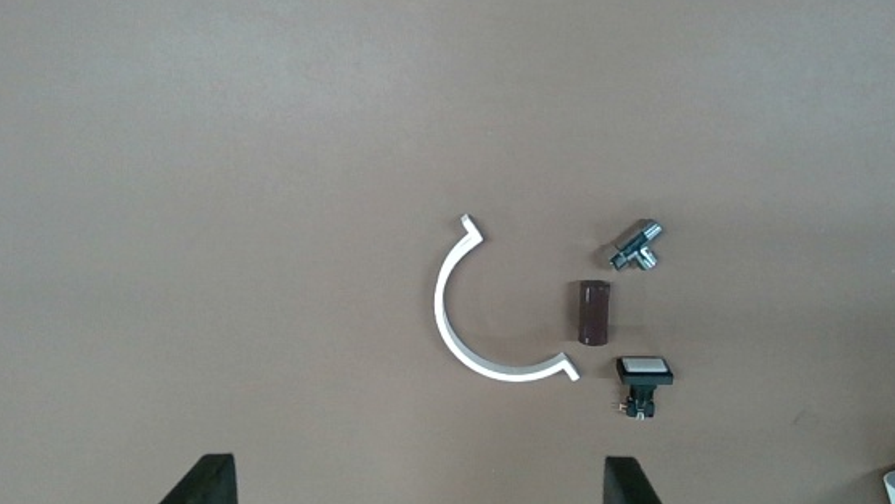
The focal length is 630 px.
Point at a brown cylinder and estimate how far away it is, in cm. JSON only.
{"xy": [594, 293], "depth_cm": 60.8}
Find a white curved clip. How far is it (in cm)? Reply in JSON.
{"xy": [559, 363], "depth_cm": 62.8}
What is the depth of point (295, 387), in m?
0.666
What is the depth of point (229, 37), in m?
0.595
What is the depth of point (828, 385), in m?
0.647
